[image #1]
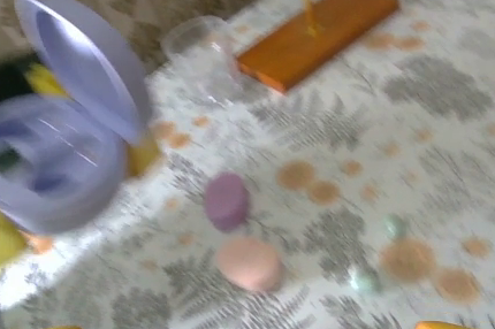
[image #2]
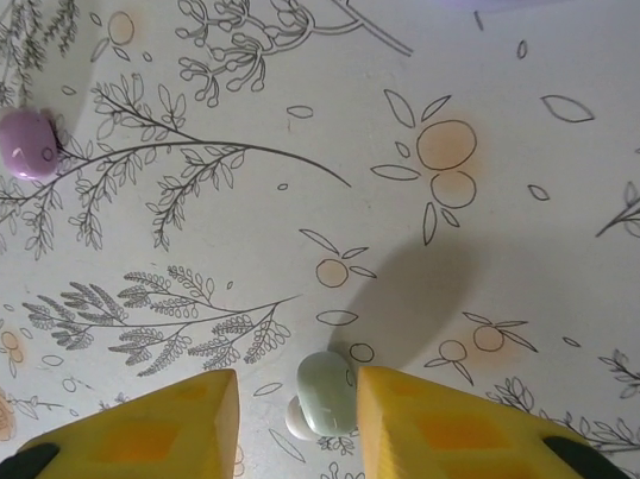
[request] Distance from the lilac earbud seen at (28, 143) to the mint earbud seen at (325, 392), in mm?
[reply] 112
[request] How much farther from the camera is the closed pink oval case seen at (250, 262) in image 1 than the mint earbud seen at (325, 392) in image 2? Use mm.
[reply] 263
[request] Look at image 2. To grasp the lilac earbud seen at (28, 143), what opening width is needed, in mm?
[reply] 17
